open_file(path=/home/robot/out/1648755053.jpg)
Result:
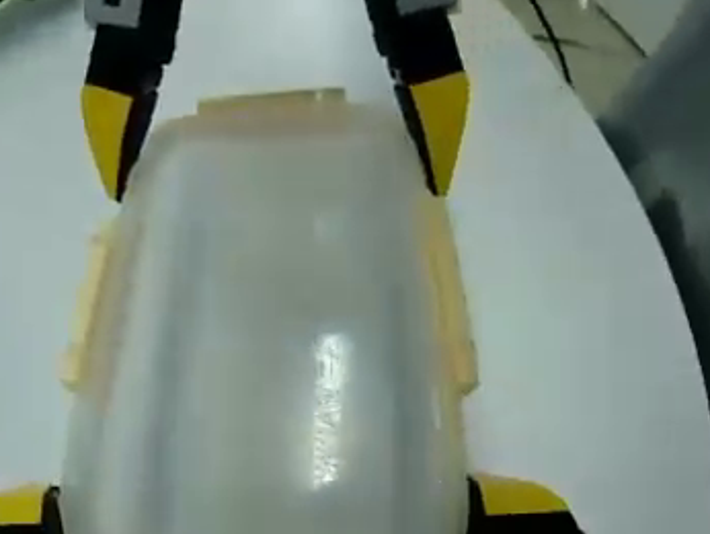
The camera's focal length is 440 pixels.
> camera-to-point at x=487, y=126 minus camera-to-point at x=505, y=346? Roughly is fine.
about 8cm
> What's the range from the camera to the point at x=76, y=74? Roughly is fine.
about 31cm
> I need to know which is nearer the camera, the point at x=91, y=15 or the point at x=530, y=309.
the point at x=91, y=15
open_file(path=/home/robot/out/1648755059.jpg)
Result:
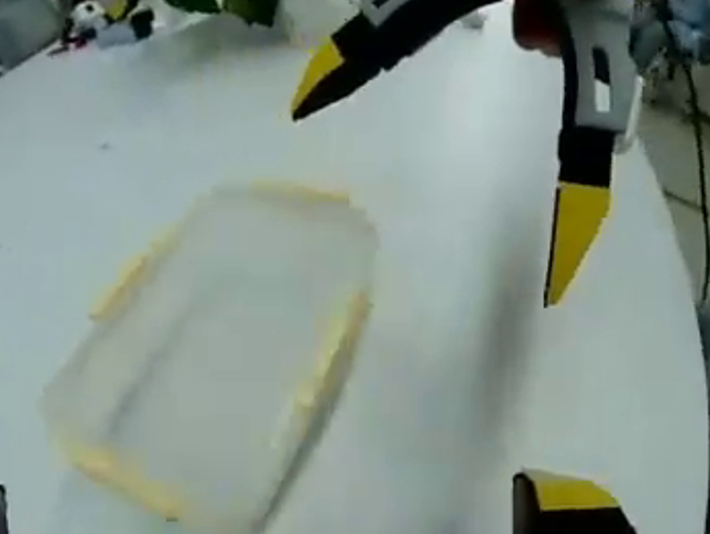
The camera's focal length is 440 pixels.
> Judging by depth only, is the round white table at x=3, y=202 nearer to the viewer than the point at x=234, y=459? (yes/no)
no
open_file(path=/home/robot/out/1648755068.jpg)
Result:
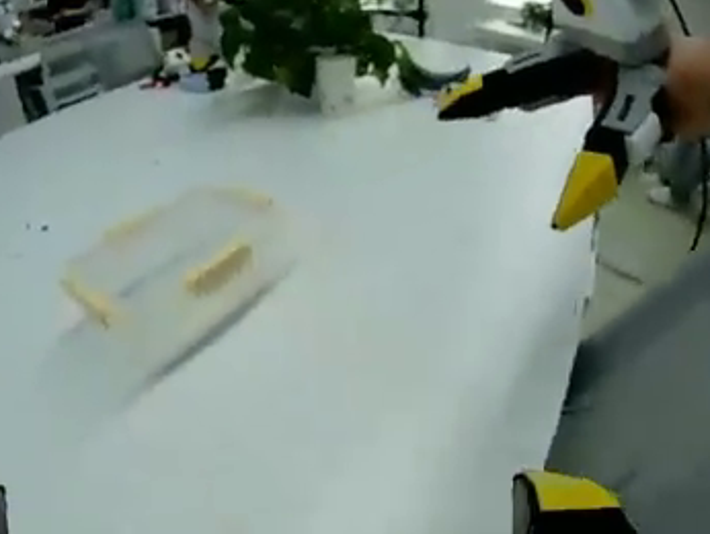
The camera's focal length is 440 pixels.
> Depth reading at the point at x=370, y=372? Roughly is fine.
about 33cm
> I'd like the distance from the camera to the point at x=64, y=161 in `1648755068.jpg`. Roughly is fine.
about 62cm
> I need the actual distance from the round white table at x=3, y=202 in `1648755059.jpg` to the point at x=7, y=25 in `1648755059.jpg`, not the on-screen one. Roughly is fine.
about 236cm
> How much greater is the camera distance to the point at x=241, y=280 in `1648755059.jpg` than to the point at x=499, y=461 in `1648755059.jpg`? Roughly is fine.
about 8cm
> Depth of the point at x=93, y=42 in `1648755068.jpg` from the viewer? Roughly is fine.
about 213cm
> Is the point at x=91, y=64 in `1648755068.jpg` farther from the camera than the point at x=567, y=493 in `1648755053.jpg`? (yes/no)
yes
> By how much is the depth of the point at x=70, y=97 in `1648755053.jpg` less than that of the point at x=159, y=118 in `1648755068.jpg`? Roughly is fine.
49cm
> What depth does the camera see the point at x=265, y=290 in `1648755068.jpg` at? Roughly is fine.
about 39cm
